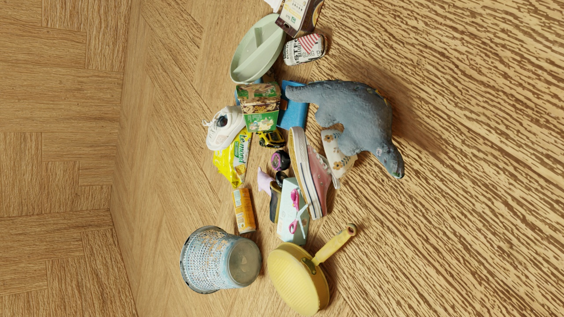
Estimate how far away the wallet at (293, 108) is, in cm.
109.2
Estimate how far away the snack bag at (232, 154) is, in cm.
138.1
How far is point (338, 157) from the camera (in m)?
0.867
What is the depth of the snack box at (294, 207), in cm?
108.3
